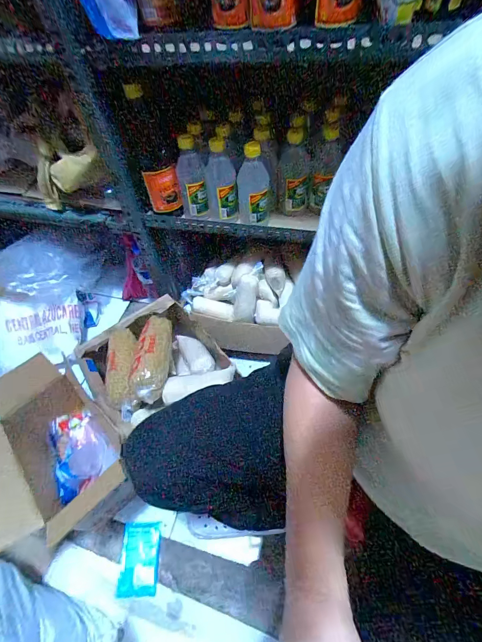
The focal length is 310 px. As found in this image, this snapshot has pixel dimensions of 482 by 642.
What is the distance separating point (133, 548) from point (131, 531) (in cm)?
3.2

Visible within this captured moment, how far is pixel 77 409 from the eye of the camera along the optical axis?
0.739 metres

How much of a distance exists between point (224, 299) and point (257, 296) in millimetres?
88

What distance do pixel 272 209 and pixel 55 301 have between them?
707 mm

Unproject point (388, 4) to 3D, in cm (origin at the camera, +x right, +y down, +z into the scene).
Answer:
(16.9, -36.5, 35.6)

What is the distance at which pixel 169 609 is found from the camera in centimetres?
63.8

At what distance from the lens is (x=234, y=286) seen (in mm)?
806

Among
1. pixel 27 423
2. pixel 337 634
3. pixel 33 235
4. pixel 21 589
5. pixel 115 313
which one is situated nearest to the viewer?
pixel 337 634

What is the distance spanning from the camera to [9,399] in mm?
652

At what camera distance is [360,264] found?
187 mm

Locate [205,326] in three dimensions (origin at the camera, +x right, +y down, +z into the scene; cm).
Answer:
(-9.4, 1.1, 83.7)

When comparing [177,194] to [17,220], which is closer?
[177,194]

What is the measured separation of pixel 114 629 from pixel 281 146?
96.7 centimetres

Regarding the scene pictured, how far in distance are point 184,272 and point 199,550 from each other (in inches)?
26.15

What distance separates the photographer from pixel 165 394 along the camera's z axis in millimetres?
663

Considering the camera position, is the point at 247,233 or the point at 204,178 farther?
the point at 247,233

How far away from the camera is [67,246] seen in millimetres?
926

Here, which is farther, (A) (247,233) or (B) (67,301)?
(B) (67,301)

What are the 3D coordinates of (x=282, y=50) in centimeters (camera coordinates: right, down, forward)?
(5.6, -36.5, 41.7)

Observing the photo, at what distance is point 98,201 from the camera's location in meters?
0.751

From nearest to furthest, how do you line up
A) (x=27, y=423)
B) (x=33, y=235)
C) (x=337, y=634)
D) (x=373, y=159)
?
(x=373, y=159) < (x=337, y=634) < (x=27, y=423) < (x=33, y=235)

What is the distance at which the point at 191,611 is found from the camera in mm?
636

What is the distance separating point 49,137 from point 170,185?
0.265m
